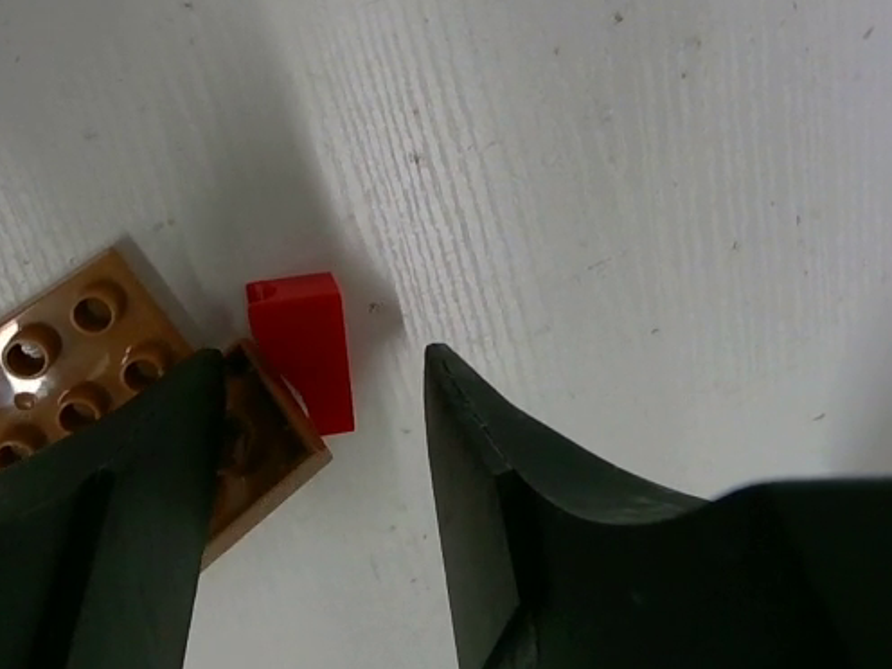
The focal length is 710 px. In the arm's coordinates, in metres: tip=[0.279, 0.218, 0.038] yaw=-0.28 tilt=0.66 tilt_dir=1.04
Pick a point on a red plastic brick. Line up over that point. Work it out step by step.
Red plastic brick: pixel (295, 312)
Where the gripper would land: (324, 363)
Gap right in the image ~ -0.006 m
Gap up in the image ~ 0.012 m
Image right, in the arm's axes = (cos(yaw), sin(yaw)) = (cos(-0.28), sin(-0.28)) = (0.961, -0.276)
Image up, in the arm's axes = (-sin(yaw), cos(yaw)) = (0.276, 0.961)
Move = gap right * image right + gap up * image up = -0.006 * (0.961, -0.276) + 0.012 * (0.276, 0.961) = (-0.002, 0.013) m
New position = tip + move = (0.279, 0.218) + (-0.002, 0.013) = (0.277, 0.231) m
Distance to move = sqrt((-0.002)**2 + 0.013**2) = 0.013 m
Lined up before moving (within 0.02 m)? 0.013 < 0.02, so yes
